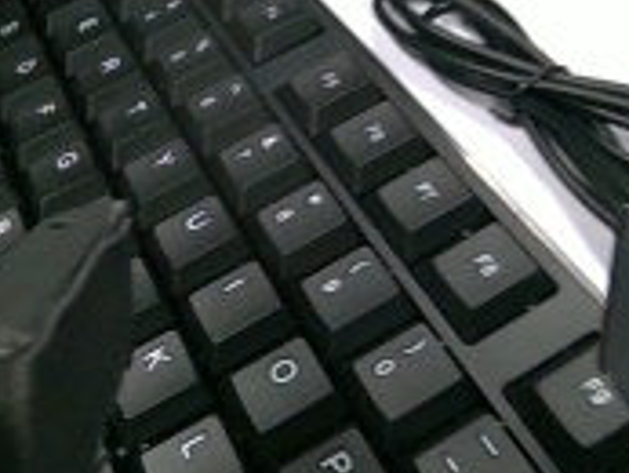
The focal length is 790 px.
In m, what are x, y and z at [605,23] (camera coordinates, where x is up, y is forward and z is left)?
(0.054, 0.201, -0.074)

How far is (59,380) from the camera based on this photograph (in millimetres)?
71

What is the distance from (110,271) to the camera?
0.09m

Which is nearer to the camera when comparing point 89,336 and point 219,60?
point 89,336

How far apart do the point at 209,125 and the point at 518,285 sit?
2.94 inches

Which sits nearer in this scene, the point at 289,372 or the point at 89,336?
the point at 89,336

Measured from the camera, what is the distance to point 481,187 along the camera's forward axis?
0.15 metres

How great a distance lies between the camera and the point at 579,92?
17.3 cm

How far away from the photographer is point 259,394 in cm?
13.4

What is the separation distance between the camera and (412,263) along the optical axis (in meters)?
0.15

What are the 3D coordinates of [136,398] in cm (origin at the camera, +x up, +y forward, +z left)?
(-2.8, 13.8, 3.1)

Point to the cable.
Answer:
[558, 103]

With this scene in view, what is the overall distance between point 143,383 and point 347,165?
0.191 ft

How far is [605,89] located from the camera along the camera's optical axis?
173 millimetres

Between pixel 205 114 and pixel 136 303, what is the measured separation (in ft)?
0.15

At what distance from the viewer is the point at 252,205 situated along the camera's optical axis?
0.16 meters

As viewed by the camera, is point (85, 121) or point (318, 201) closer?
point (318, 201)

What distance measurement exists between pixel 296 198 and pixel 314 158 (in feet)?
0.04
